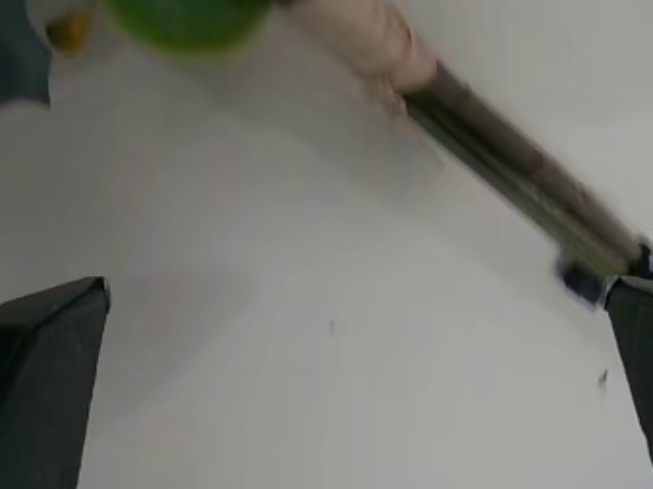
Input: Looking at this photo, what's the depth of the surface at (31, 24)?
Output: Roughly 4.5 in.
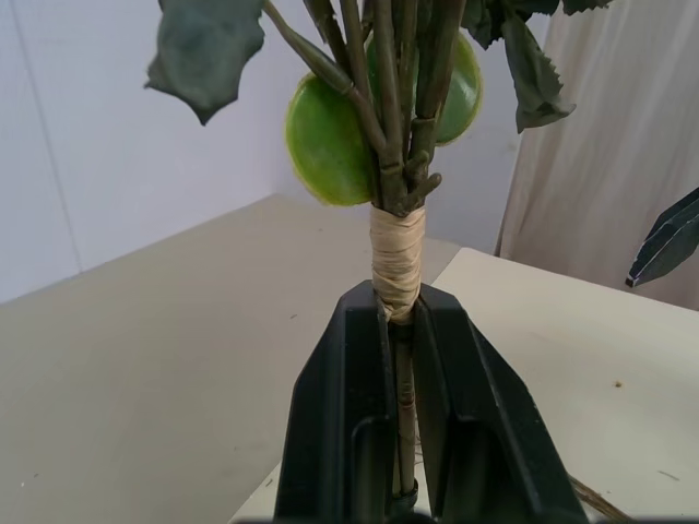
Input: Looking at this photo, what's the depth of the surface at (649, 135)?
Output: Roughly 38.5 in.
